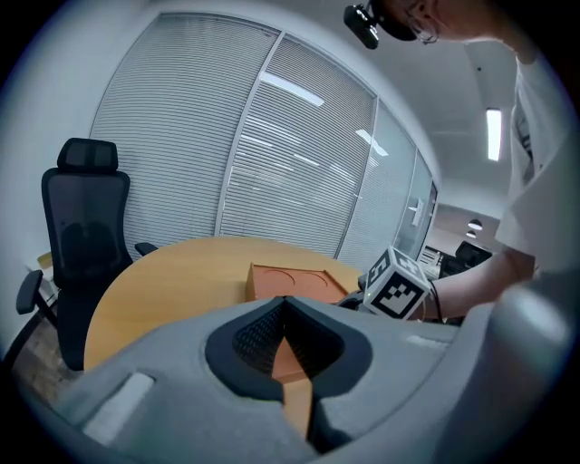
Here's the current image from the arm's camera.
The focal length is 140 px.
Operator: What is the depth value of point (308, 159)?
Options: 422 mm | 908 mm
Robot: 908 mm
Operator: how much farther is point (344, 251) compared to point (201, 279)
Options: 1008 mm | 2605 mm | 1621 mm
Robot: 1008 mm
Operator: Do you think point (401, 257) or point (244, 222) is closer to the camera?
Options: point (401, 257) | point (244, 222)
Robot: point (401, 257)
